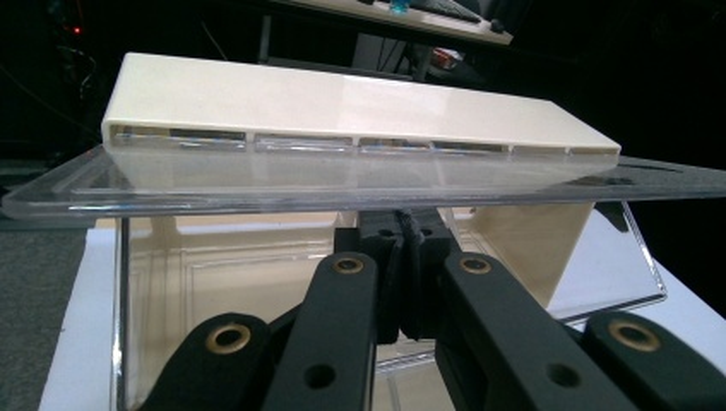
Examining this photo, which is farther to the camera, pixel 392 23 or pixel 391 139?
pixel 392 23

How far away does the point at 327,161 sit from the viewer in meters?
0.122

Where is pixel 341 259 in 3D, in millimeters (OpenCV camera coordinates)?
(-5, 11, 78)

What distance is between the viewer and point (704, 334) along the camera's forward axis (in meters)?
0.507

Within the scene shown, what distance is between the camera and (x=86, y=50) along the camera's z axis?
134.9cm

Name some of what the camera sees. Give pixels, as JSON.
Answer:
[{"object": "clear lid", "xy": [343, 194]}]

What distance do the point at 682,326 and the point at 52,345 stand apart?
120.8 cm

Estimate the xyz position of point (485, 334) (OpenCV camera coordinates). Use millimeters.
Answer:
(19, 20, 59)

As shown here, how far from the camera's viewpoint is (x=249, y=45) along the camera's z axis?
1.339m

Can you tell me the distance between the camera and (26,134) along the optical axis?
114.6cm

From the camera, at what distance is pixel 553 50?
4.046 ft

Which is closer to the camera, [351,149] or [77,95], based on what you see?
[351,149]

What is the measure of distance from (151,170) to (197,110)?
0.047 meters

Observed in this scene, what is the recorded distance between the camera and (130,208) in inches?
2.79

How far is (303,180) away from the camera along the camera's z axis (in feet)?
0.313

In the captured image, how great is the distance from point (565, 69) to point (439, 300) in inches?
55.92

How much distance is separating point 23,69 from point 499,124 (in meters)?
1.369

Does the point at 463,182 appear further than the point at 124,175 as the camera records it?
Yes
